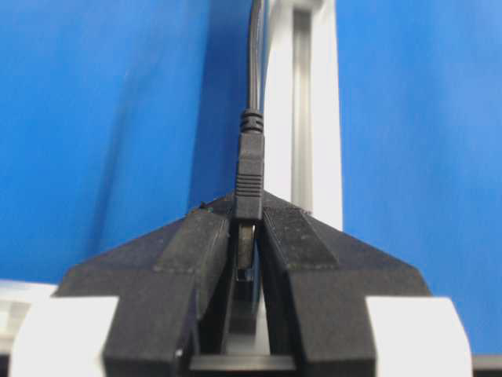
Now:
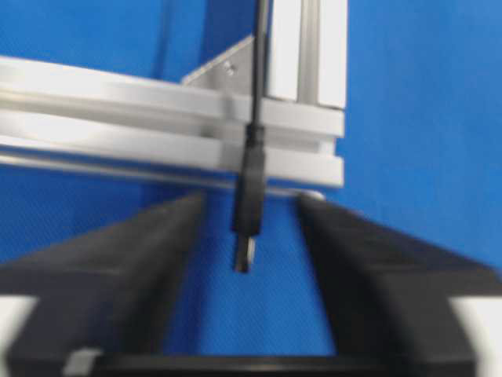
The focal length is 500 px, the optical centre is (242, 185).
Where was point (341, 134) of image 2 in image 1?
hidden
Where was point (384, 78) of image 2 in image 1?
[396, 232]
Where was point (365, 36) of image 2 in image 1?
[371, 183]
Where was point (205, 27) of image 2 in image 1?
[192, 187]
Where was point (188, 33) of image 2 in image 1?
[172, 195]
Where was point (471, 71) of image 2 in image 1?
[493, 215]
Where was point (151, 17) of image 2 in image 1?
[131, 179]
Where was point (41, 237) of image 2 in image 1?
out of view
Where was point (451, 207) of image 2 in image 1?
out of view
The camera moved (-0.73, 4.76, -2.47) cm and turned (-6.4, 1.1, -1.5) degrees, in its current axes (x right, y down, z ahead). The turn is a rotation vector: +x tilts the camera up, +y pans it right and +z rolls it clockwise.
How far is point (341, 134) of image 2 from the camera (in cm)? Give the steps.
Same point in image 1: hidden, so can't triangulate
Depth ≈ 18.4 cm
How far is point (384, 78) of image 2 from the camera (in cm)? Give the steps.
Same point in image 1: (396, 232)
Lens distortion: small
With the camera's turn undone = (396, 232) rotated by (6.4, -1.1, 1.5) degrees = (384, 180)
Shift in y = 180 - 78 = 102 px
Pixels from centre = 180 - 185 = -5 px
Depth = (focal length × move down - pixels from centre × move ahead) / shift = (500 × 4.76 - (-5) × (-2.47)) / 102 = (2380 - 12.35) / 102 = 2367.65 / 102 = 23.2 cm
